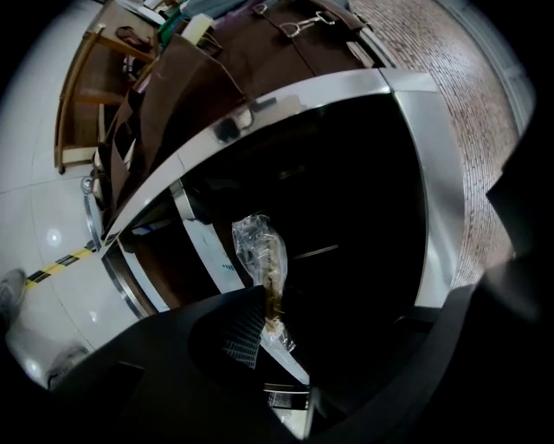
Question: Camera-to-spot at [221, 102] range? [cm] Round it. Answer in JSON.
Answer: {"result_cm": 10}

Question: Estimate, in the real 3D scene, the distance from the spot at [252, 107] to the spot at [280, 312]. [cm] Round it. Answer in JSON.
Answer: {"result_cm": 16}

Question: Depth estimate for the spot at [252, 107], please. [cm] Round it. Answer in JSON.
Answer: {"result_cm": 8}

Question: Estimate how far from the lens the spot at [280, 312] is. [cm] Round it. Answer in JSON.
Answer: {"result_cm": 9}

